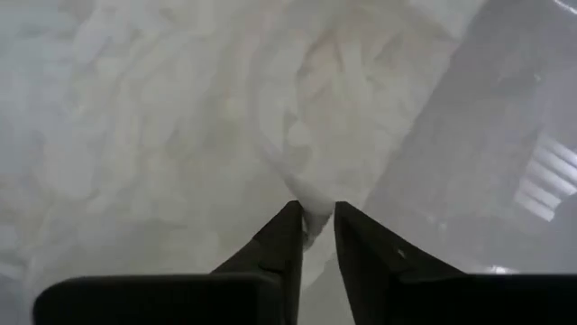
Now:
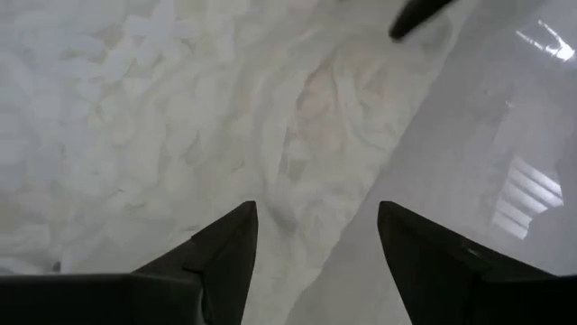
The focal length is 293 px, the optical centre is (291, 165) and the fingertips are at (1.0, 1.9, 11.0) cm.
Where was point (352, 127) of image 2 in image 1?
[360, 107]
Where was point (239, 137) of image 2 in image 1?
[231, 119]
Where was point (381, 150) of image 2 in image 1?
[393, 133]
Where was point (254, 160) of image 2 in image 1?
[251, 147]
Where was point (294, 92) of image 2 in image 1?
[292, 66]
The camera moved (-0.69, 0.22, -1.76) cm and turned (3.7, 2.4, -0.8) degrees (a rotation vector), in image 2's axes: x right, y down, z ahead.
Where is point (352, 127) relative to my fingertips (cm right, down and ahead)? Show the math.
Same point in image 1: (360, 107)
Lens distortion: small
Without the rotation = (360, 107) rotated by (-3.7, -2.4, 0.8) degrees = (347, 128)
Shift in x = 347 - 352 = -5 px, too small to triangulate
Depth ~ 18.1 cm
Right of the camera = (x - centre x) * depth / focal length = (352 - 291) * 18.1 / 293 = 3.8 cm
Down from the camera = (y - centre y) * depth / focal length = (127 - 165) * 18.1 / 293 = -2.3 cm
Offset = (right, down, depth) - fingertips = (3.8, -2.3, 18.1) - (1.0, 1.9, 11.0) = (2.8, -4.2, 7.1) cm
Is that point where the fingertips would close? no
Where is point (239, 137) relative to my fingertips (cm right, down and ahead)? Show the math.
Same point in image 1: (231, 119)
Lens distortion: small
Without the rotation = (231, 119) rotated by (-3.7, -2.4, 0.8) degrees = (219, 137)
Shift in x = 219 - 239 = -20 px
Pixels from centre = 219 - 291 = -72 px
Depth = (focal length * move right - pixels from centre * move ahead) / shift = (293 * (-0.69) - (-72) * (-1.76)) / (-20) = (-202.17 - 126.72) / (-20) = -328.89 / (-20) = 16.4 cm
Right of the camera = (x - centre x) * depth / focal length = (239 - 291) * 16.4 / 293 = -2.9 cm
Down from the camera = (y - centre y) * depth / focal length = (137 - 165) * 16.4 / 293 = -1.6 cm
Offset = (right, down, depth) - fingertips = (-2.9, -1.6, 16.4) - (1.0, 1.9, 11.0) = (-3.9, -3.5, 5.4) cm
Is that point where the fingertips would close? no
